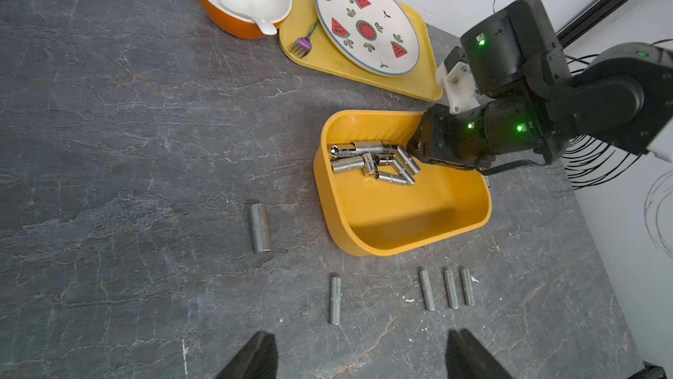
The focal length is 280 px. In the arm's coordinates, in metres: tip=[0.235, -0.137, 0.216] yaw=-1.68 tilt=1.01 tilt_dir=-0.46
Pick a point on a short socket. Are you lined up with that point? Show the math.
Short socket: pixel (342, 165)
Going straight down, the gripper lands at: (253, 335)
Error right in the image: about 0.079 m
Error up in the image: about 0.181 m
Image right, in the arm's axes = (cos(yaw), sin(yaw)) = (cos(-1.68), sin(-1.68)) = (-0.109, -0.994)
Image up, in the arm's axes = (-sin(yaw), cos(yaw)) = (0.994, -0.109)
Move = error right * image right + error up * image up = 0.079 * (-0.109, -0.994) + 0.181 * (0.994, -0.109) = (0.171, -0.098) m
New position = tip + move = (0.235, -0.137) + (0.171, -0.098) = (0.406, -0.235) m
Length of the move = sqrt(0.171^2 + (-0.098)^2) = 0.197 m
Lined up (within 0.02 m)? 0.197 >= 0.02, so no
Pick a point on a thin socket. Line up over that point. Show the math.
Thin socket: pixel (423, 271)
Going straight down, the gripper lands at: (253, 335)
Error right in the image: about 0.203 m
Error up in the image: about 0.068 m
Image right, in the arm's axes = (cos(yaw), sin(yaw)) = (cos(-1.68), sin(-1.68)) = (-0.109, -0.994)
Image up, in the arm's axes = (-sin(yaw), cos(yaw)) = (0.994, -0.109)
Move = error right * image right + error up * image up = 0.203 * (-0.109, -0.994) + 0.068 * (0.994, -0.109) = (0.045, -0.209) m
New position = tip + move = (0.235, -0.137) + (0.045, -0.209) = (0.280, -0.346) m
Length of the move = sqrt(0.045^2 + (-0.209)^2) = 0.214 m
Lined up to begin with (within 0.02 m)? 0.214 >= 0.02, so no
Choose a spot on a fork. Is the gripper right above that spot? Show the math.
Fork: pixel (301, 48)
Going straight down, the gripper lands at: (253, 335)
Error right in the image: about 0.010 m
Error up in the image: about 0.354 m
Image right, in the arm's axes = (cos(yaw), sin(yaw)) = (cos(-1.68), sin(-1.68)) = (-0.109, -0.994)
Image up, in the arm's axes = (-sin(yaw), cos(yaw)) = (0.994, -0.109)
Move = error right * image right + error up * image up = 0.010 * (-0.109, -0.994) + 0.354 * (0.994, -0.109) = (0.351, -0.049) m
New position = tip + move = (0.235, -0.137) + (0.351, -0.049) = (0.586, -0.186) m
Length of the move = sqrt(0.351^2 + (-0.049)^2) = 0.354 m
Lined up (within 0.02 m)? 0.354 >= 0.02, so no
